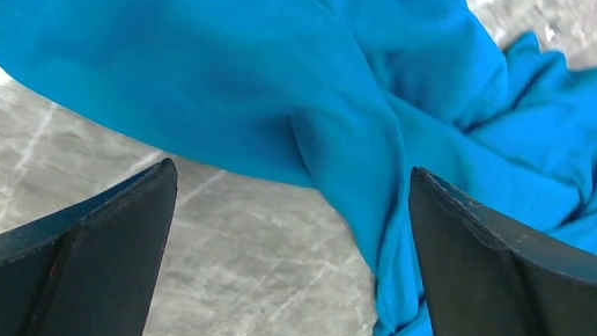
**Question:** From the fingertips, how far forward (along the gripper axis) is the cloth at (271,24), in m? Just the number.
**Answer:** 0.084

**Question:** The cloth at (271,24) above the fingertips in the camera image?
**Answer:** yep

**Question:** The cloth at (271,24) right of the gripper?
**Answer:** nope

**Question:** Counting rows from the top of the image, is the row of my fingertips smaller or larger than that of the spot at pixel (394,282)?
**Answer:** smaller

